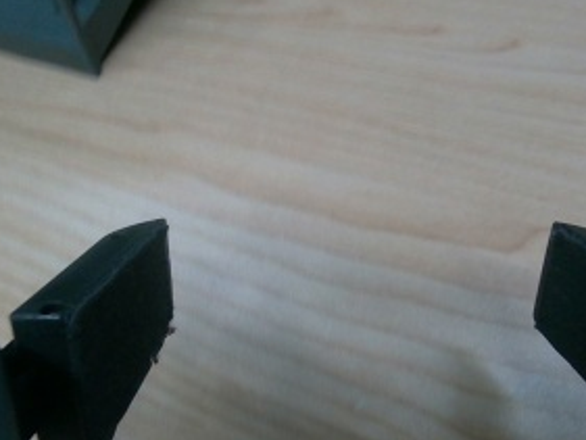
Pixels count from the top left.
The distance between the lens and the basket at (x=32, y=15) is 7.4 in.
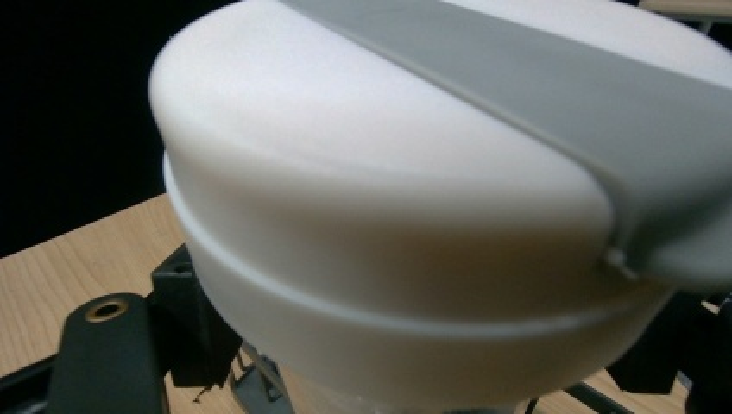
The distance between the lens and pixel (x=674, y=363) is 2.9 in.
